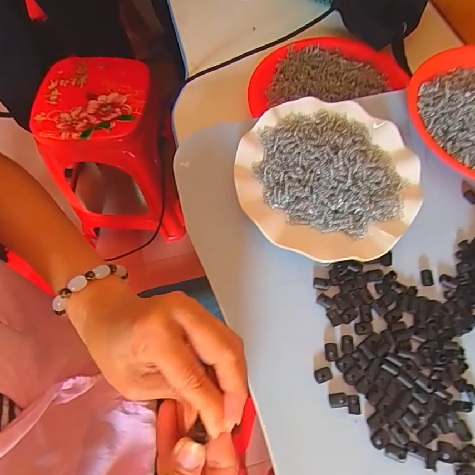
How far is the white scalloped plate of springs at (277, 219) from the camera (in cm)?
36.0
